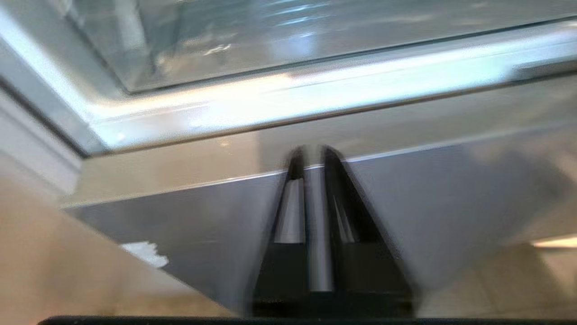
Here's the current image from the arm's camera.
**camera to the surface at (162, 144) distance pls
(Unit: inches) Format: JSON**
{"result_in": 11.5}

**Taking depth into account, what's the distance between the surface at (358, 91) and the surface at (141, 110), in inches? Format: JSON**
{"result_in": 8.2}

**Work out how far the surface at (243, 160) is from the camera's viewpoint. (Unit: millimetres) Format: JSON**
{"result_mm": 259}

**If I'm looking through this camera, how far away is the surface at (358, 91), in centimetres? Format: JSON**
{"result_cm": 27.4}

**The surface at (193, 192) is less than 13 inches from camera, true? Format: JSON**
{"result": true}

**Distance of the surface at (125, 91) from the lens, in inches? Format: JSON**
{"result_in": 10.9}

